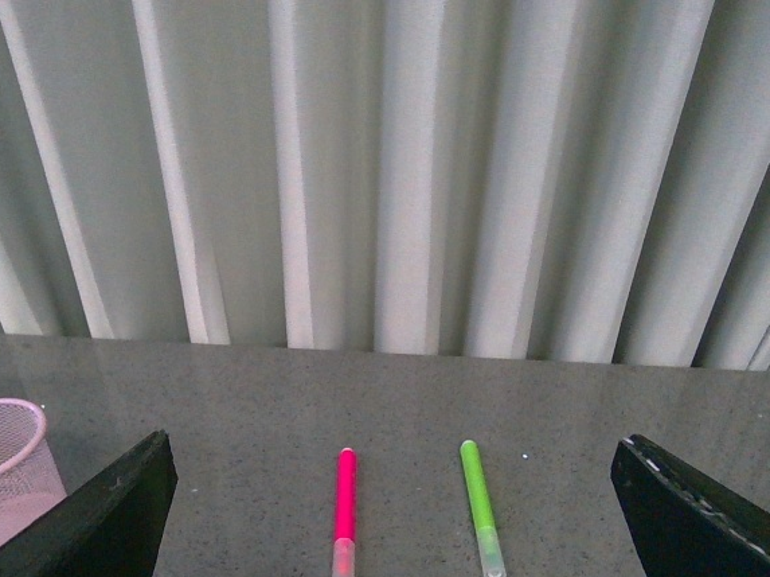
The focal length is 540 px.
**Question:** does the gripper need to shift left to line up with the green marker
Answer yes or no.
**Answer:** No.

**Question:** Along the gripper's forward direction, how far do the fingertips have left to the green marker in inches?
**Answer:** 9.0

